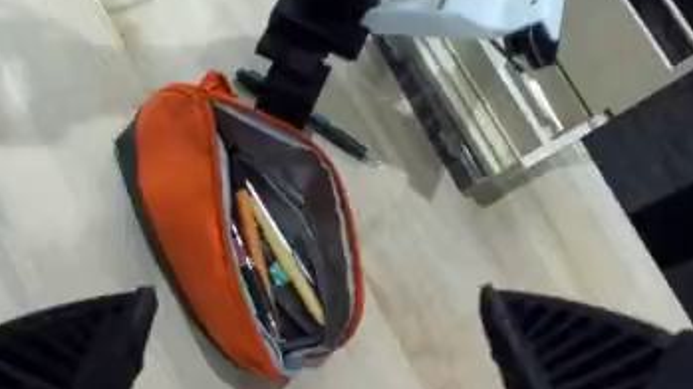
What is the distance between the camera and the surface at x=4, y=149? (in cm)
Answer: 50.5 centimeters.
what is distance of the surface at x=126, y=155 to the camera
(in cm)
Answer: 53.7 centimeters.
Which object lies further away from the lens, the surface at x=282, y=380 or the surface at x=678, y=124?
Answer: The surface at x=678, y=124.
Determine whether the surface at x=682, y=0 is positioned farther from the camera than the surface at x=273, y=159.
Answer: Yes.
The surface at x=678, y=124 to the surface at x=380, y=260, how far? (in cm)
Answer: 197.1 centimeters.
